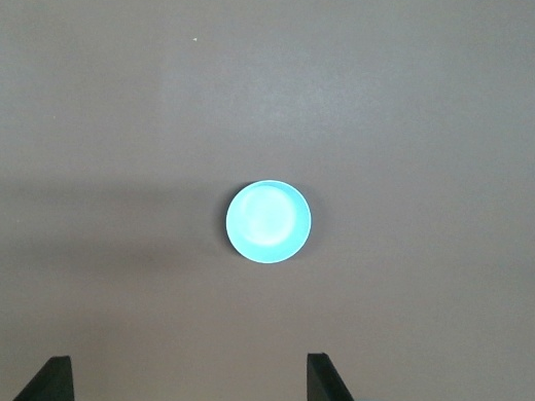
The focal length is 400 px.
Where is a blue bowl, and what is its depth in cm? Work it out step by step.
Pixel: (268, 222)
Opposite edges: (225, 222), (311, 222)
Size in pixels = 311 - 225 = 86 px
Actual size ≈ 12.3 cm
Distance = focal length * actual size / size in pixels = 400 * 12.3 / 86 = 57.2 cm
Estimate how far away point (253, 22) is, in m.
0.544
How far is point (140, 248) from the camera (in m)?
0.610
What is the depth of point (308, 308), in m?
0.625
